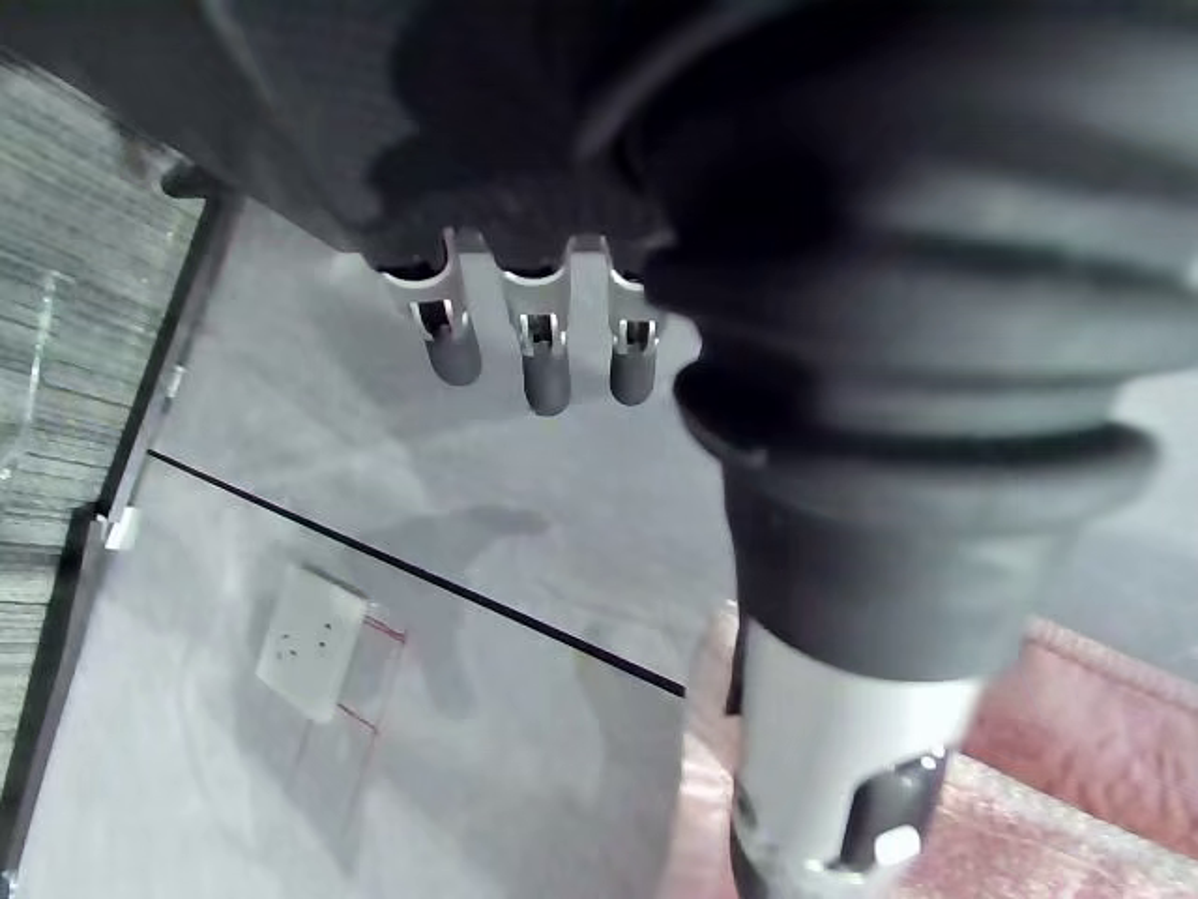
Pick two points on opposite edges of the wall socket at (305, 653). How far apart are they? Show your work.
Physical size: about 8.1 cm
Edges: (290, 702), (330, 581)
Size in the image = sqrt((330 - 290)^2 + (702 - 581)^2) = 127 px
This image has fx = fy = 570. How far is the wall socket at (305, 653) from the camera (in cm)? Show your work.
Distance from the camera = focal length * physical size / size in the image = 570 * 8.1 / 127 = 36.4 cm
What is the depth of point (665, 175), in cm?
6.3
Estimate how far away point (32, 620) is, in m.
0.535
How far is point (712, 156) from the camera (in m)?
0.058
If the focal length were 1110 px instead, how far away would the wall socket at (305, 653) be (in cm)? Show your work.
Distance from the camera = focal length * physical size / size in the image = 1110 * 8.1 / 127 = 70.8 cm
